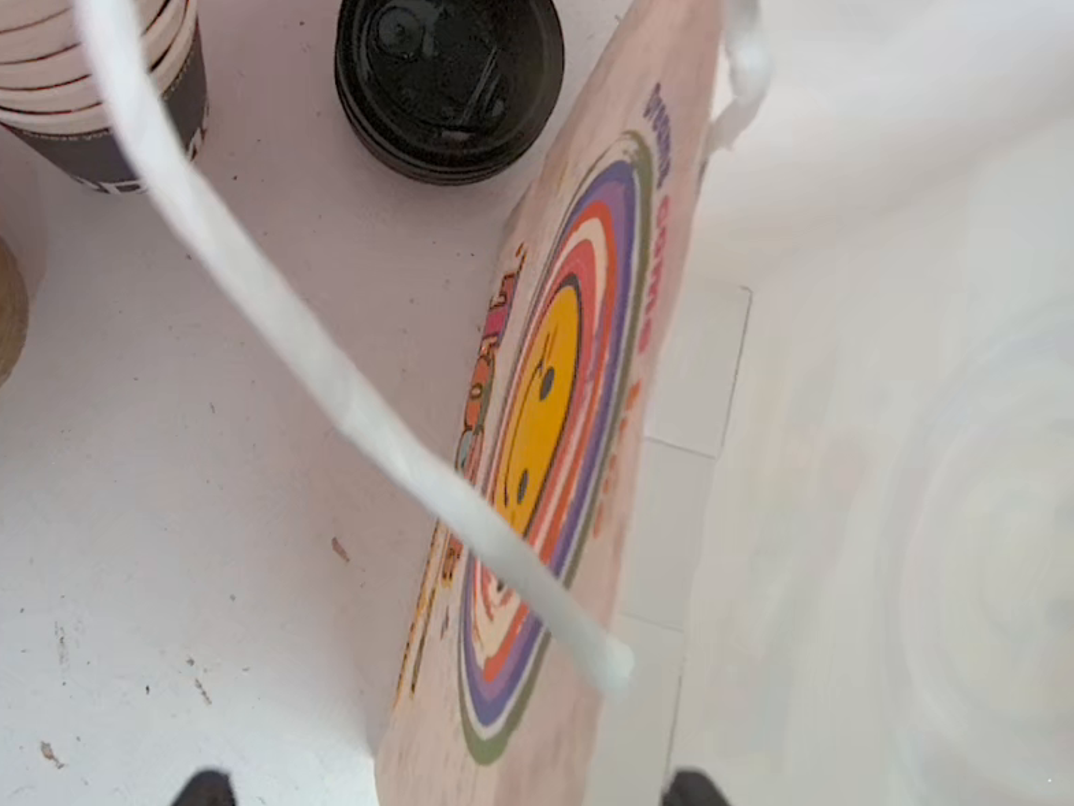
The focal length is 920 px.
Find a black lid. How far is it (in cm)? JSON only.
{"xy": [446, 48], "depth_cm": 36.7}
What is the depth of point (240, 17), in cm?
39.3
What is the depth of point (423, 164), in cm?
35.9
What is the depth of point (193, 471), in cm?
35.6
